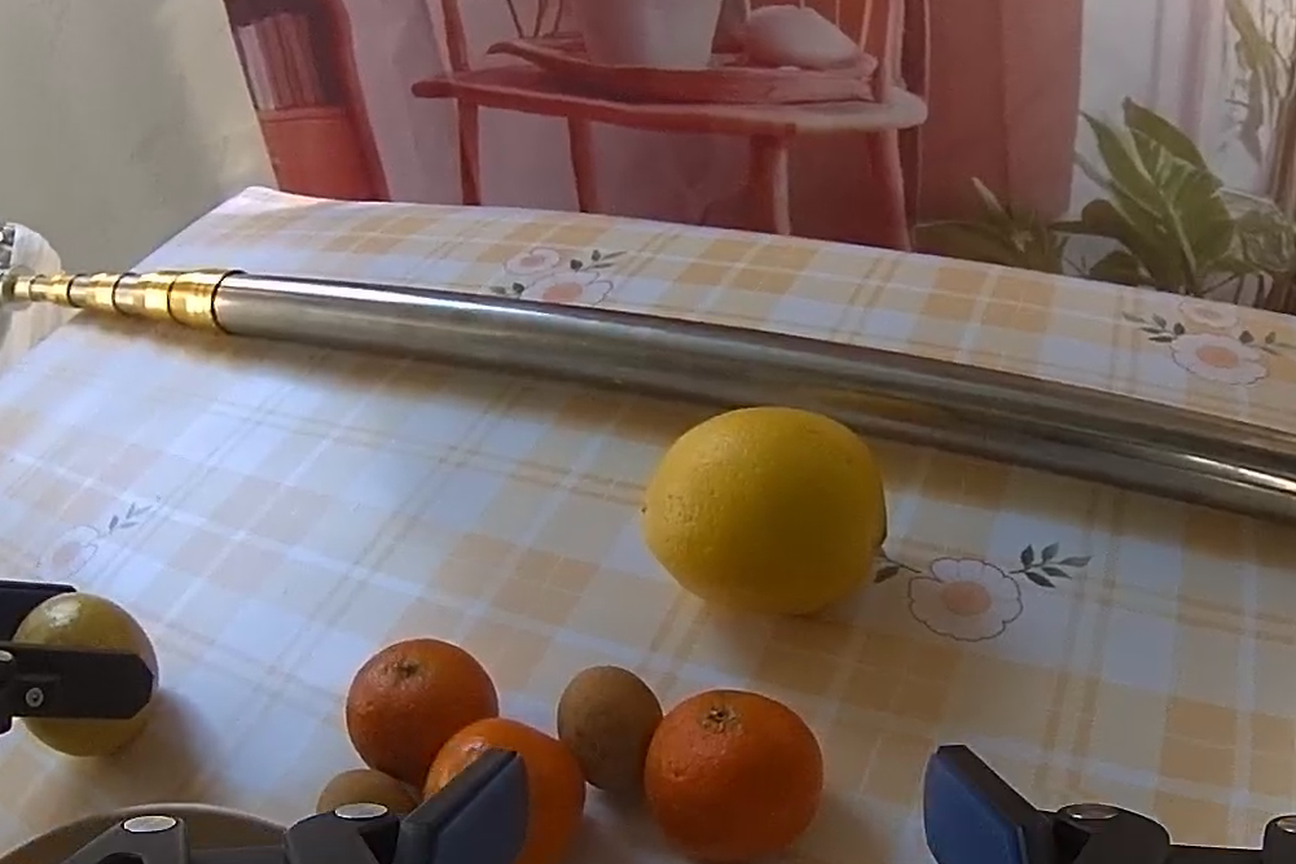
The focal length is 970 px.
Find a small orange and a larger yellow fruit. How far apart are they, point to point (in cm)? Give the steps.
Small orange: at (732, 775), depth ≈ 19.3 cm
Larger yellow fruit: at (768, 505), depth ≈ 22.8 cm
Offset in the image plane ≈ 5.6 cm
Depth offset = 22.8 − 19.3 = 3.5 cm
Total distance = √(offset in the image plane² + depth offset²) = √(5.6² + 3.5²) = 6.6 cm
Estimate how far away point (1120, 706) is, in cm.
22.5
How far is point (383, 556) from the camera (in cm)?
29.0
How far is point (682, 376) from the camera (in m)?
0.316
